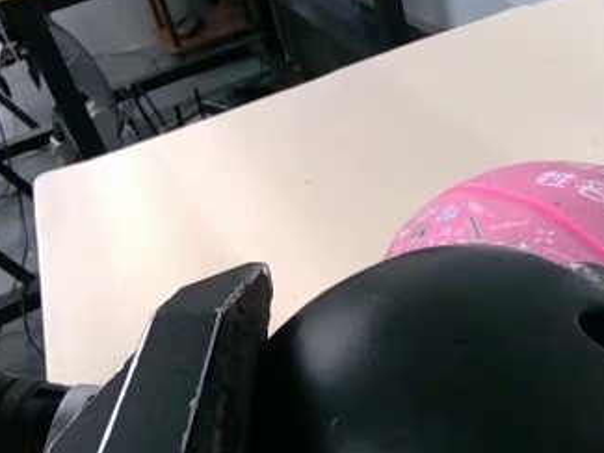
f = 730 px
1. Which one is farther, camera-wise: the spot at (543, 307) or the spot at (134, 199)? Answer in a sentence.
I'd go with the spot at (134, 199).
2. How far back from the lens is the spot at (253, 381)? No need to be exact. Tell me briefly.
Roughly 8 cm.
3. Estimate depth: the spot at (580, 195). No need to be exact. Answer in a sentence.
It's roughly 28 cm from the lens.
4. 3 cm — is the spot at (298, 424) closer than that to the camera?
No
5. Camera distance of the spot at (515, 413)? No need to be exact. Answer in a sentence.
Its depth is about 7 cm.
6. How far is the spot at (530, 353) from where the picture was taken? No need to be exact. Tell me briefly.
Somewhere near 7 cm.
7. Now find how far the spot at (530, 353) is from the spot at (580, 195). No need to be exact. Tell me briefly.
Estimated: 22 cm.
